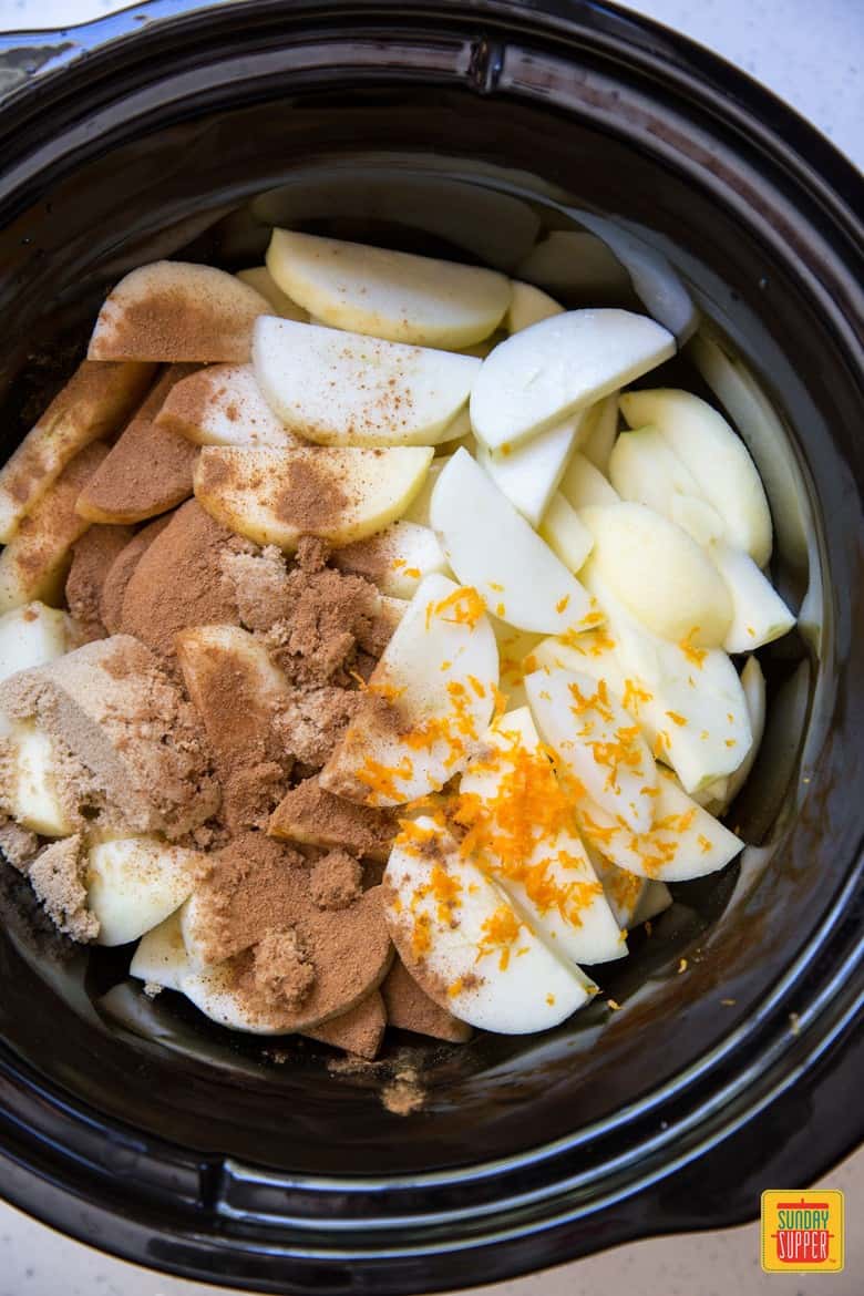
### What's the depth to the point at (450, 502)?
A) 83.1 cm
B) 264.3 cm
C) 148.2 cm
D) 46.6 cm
D)

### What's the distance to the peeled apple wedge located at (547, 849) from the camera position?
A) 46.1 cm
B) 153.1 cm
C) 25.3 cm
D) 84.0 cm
A)

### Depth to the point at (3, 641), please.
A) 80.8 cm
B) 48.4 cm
B)

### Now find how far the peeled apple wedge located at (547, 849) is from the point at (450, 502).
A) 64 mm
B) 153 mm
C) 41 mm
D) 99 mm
D)

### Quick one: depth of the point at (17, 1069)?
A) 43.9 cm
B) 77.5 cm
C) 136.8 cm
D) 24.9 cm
A)

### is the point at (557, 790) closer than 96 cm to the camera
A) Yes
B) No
A)

